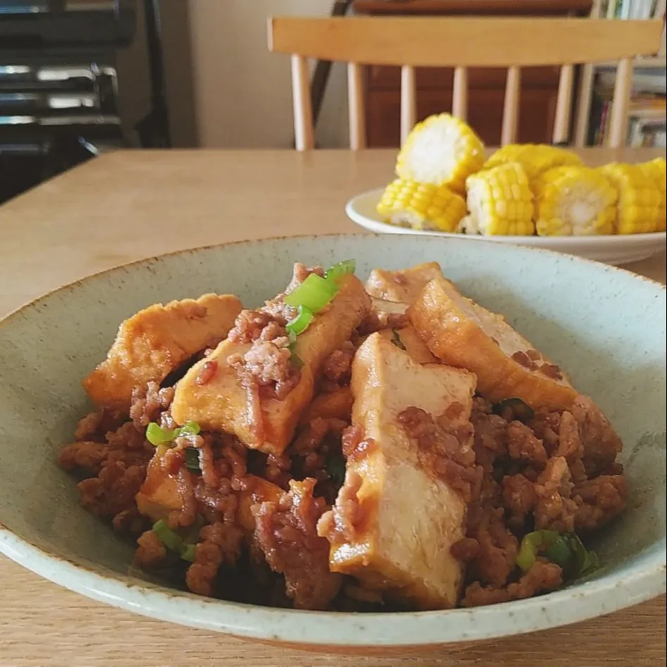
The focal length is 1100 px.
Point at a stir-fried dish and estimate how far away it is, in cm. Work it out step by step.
Position in the image: (347, 446)
Edges: (81, 421), (622, 476)
Size in the image = √((622 − 81)² + (476 − 421)²) = 544 px
Physical size ≈ 15.0 cm
Depth = focal length × physical size ÷ size in the image = 1100 × 15.0 ÷ 544 = 30.3 cm
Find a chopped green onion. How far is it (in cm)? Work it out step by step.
Position in the image: (558, 552)
Edges: (521, 544), (599, 561)
Size in the image = √((599 − 521)² + (561 − 544)²) = 80 px
Physical size ≈ 2.1 cm
Depth = focal length × physical size ÷ size in the image = 1100 × 2.1 ÷ 80 = 28.9 cm
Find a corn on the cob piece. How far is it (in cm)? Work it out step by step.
Position in the image: (533, 158)
Edges: (489, 158), (580, 158)
Size in the image = 580 − 489 = 91 px
Physical size ≈ 4.7 cm
Depth = focal length × physical size ÷ size in the image = 1100 × 4.7 ÷ 91 = 56.8 cm
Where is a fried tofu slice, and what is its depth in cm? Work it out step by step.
Position in the image: (399, 483)
Edges: (392, 344), (399, 599)
Size in the image = √((399 − 392)² + (599 − 344)²) = 255 px
Physical size ≈ 6.3 cm
Depth = focal length × physical size ÷ size in the image = 1100 × 6.3 ÷ 255 = 27.2 cm
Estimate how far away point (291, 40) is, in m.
0.787
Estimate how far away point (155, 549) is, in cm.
29.2
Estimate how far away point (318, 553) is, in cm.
28.1
